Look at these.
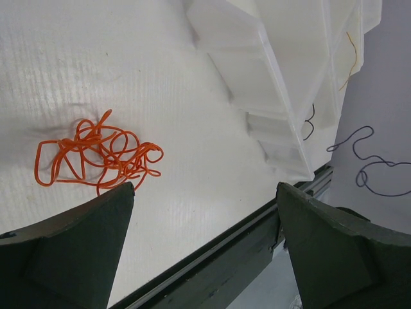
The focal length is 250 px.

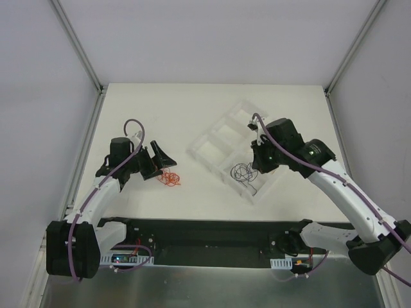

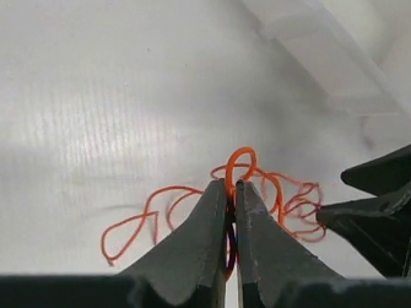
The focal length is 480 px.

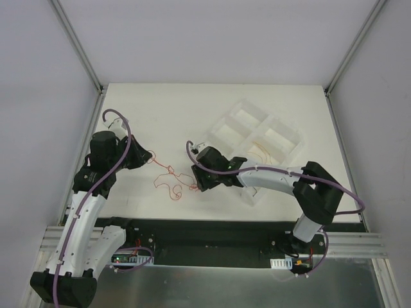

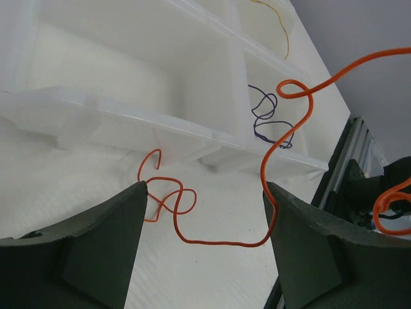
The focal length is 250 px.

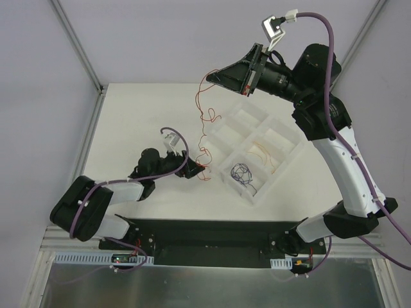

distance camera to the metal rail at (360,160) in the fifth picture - 59.4cm.
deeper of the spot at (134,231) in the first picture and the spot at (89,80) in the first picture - The spot at (134,231) in the first picture.
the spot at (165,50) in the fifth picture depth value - 24.7cm.
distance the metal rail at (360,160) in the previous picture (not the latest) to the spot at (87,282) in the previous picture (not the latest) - 65.5cm.
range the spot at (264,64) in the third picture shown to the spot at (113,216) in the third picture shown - 16.7cm.
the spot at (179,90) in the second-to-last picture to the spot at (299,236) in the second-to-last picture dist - 22.7cm.
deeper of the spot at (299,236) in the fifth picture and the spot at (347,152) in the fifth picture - The spot at (347,152) in the fifth picture.
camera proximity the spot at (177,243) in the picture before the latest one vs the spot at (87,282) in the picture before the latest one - The spot at (87,282) in the picture before the latest one.
